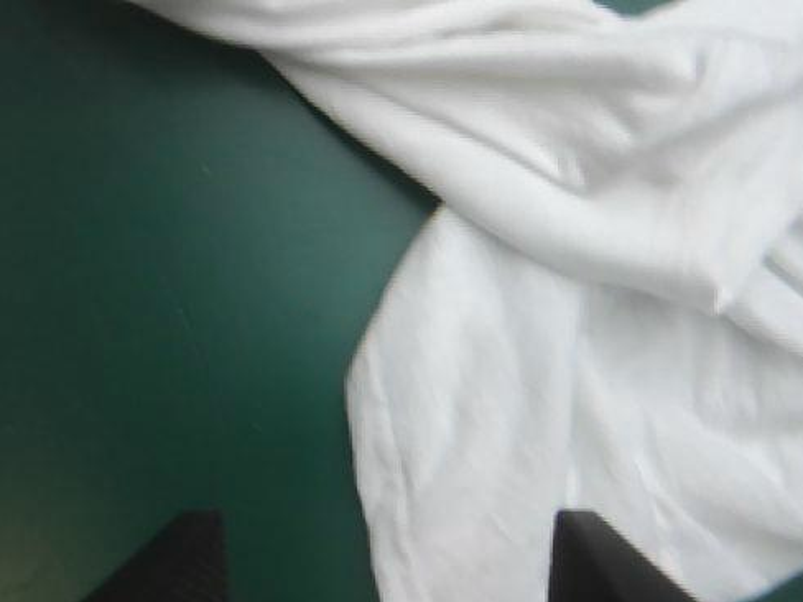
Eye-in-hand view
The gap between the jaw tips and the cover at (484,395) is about 7.4 inches.
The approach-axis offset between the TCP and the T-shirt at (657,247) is 7.4 inches.
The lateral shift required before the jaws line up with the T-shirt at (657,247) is 3.9 inches right.
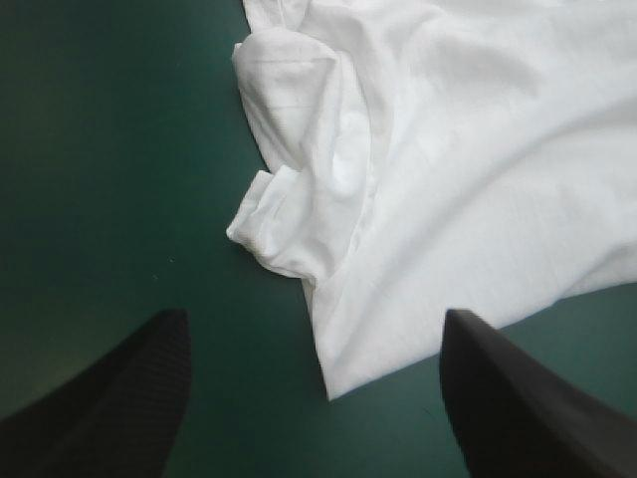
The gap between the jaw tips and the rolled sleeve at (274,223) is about 6.6 inches.
